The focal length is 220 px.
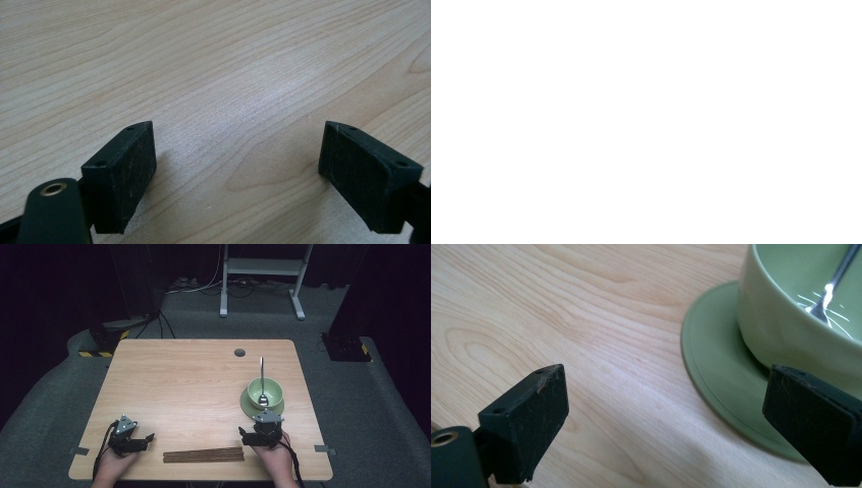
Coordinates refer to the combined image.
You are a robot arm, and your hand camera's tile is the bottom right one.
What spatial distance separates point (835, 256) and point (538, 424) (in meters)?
0.210

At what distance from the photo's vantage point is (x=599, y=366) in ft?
0.499

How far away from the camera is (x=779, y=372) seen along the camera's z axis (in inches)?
3.28

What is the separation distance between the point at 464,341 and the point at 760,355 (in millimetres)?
200

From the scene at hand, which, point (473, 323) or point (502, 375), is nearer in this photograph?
point (502, 375)

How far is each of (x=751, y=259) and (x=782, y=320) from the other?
38 mm

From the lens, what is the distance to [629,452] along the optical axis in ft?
0.407

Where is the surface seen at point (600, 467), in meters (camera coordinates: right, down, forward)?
(-0.025, 0.055, 0.119)

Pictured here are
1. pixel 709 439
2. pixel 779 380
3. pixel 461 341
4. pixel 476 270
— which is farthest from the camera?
pixel 476 270

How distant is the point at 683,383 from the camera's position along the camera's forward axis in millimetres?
149

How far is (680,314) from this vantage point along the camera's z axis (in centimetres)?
18.3

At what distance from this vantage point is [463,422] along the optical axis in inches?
5.01

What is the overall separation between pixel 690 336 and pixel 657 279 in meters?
0.072

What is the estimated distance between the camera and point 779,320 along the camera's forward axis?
0.102 m

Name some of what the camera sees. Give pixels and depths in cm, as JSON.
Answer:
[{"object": "saucer", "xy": [716, 370], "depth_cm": 15.1}, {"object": "spoon", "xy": [832, 286], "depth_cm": 14.5}, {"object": "bowl", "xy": [788, 330], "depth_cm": 10.0}]

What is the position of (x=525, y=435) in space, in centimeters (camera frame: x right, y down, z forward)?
(-3.6, 2.0, 6.4)

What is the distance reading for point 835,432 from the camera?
63 millimetres

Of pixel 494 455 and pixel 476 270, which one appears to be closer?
pixel 494 455
